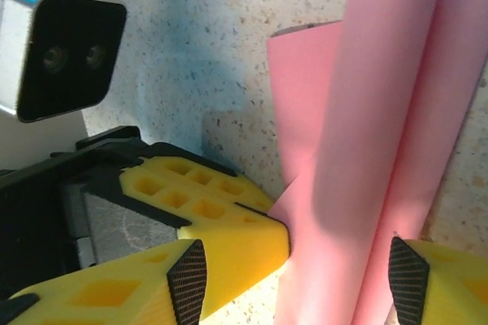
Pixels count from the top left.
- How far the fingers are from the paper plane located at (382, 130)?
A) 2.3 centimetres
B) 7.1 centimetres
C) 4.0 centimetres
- C
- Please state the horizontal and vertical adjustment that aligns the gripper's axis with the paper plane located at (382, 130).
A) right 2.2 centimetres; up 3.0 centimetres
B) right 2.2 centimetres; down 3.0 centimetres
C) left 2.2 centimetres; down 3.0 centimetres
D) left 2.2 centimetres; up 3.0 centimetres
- A
